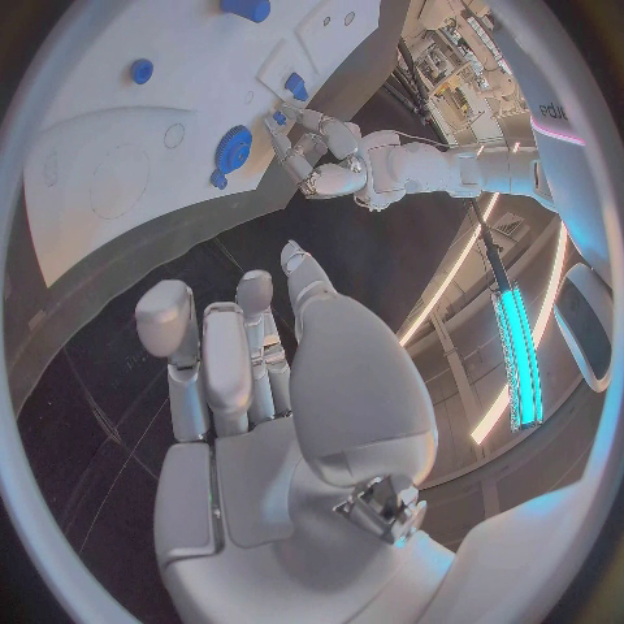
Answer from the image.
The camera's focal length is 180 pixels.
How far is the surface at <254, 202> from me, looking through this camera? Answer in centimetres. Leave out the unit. 42.6
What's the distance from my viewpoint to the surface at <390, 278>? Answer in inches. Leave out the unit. 39.0
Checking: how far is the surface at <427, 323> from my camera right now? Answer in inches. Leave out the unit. 97.9
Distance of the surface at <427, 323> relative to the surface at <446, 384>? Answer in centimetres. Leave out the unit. 86.7
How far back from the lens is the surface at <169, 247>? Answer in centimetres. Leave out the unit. 23.1
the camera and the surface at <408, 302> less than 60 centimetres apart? No
